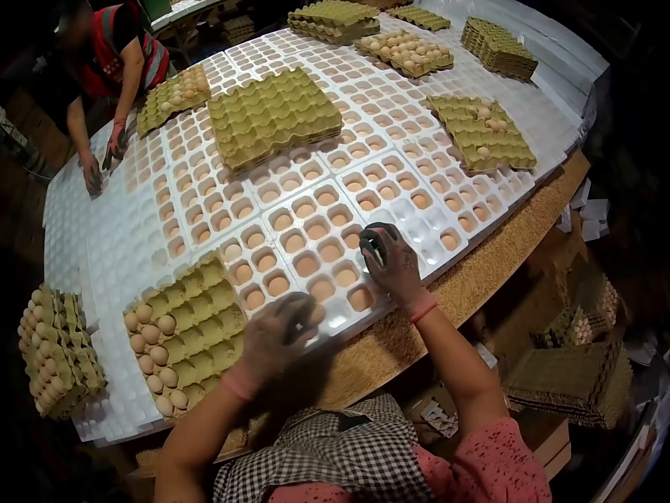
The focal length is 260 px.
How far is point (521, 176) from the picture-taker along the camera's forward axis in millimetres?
586

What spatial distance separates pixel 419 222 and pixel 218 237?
0.44 metres

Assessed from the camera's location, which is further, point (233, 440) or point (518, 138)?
point (518, 138)

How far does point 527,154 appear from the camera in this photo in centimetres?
56.9

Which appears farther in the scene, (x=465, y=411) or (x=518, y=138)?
(x=518, y=138)

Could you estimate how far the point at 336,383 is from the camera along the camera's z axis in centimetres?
50.2

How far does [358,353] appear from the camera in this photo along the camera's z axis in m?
0.52

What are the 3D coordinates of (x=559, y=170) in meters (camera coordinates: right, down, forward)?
(0.908, -0.318, 0.696)

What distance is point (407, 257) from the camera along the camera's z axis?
1.244 feet

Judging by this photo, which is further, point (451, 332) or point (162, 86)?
point (162, 86)

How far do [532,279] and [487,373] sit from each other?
1431 millimetres

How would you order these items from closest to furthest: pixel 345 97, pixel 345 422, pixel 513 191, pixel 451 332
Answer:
1. pixel 451 332
2. pixel 345 422
3. pixel 513 191
4. pixel 345 97

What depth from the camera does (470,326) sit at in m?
1.20

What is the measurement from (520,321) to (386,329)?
128.4cm

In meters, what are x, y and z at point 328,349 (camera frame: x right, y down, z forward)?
(-0.013, 0.204, 0.509)

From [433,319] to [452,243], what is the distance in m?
0.26

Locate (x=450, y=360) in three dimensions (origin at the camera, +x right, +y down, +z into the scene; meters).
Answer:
(0.167, 0.156, 0.320)

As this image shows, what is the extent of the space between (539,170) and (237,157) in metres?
0.89

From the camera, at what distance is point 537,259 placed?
50.18 inches

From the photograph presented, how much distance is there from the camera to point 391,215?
0.55 m

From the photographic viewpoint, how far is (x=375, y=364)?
525 mm

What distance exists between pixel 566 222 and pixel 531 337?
85.5 centimetres

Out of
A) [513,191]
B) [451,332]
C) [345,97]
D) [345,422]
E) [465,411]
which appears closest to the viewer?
[465,411]
